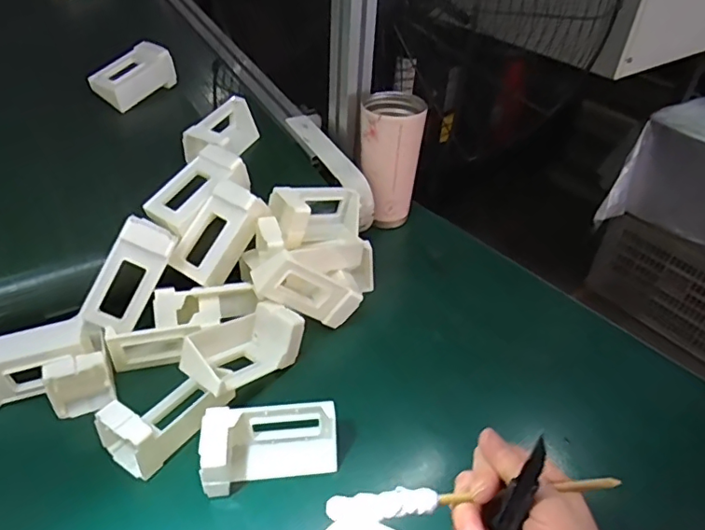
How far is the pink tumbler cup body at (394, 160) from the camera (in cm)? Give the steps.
Edges: (399, 91), (376, 226)
Real size ≈ 17.9 cm
Size in the image = sqrt((399 - 376)^2 + (226 - 91)^2) = 137 px
Focal length ≈ 530 px
Distance from the camera = focal length * real size / size in the image = 530 * 17.9 / 137 = 69.2 cm
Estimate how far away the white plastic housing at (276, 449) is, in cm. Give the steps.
Edges: (198, 453), (337, 445)
Real size ≈ 11.6 cm
Size in the image = sqrt((337 - 198)^2 + (453 - 445)^2) = 139 px
Distance from the camera = focal length * real size / size in the image = 530 * 11.6 / 139 = 44.2 cm
